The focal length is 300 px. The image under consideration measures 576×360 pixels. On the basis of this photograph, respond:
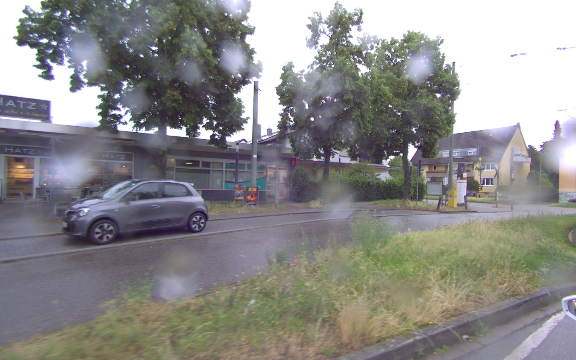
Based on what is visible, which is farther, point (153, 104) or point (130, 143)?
point (130, 143)

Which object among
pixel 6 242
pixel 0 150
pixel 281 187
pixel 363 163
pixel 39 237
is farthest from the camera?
pixel 363 163

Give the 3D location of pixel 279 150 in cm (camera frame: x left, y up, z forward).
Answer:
(79, 220, 2161)

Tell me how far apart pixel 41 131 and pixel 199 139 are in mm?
7719

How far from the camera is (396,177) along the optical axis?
1158 inches

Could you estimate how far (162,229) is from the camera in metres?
8.79

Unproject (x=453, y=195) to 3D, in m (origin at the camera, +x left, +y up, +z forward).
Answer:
(-12.72, -0.98, 23.02)

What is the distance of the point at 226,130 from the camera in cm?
1458

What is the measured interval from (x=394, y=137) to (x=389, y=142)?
458 centimetres

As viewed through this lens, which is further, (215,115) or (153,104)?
(215,115)

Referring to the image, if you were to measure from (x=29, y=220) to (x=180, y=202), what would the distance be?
498 cm

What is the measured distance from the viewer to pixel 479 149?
56.5m

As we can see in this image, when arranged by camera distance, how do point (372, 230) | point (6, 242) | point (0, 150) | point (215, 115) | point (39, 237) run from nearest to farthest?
point (372, 230) < point (6, 242) < point (39, 237) < point (215, 115) < point (0, 150)

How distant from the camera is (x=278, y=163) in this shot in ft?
75.9

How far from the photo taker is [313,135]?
18.2 metres

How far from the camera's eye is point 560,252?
589cm

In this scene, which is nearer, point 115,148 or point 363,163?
point 115,148

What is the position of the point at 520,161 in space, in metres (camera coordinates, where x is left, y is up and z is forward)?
(-44.90, 3.86, 57.47)

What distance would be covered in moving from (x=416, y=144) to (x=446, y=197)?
15.3ft

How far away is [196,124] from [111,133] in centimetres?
459

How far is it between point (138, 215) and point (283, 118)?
41.6 feet

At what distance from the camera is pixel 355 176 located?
25.9 m

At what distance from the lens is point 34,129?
14.7 meters
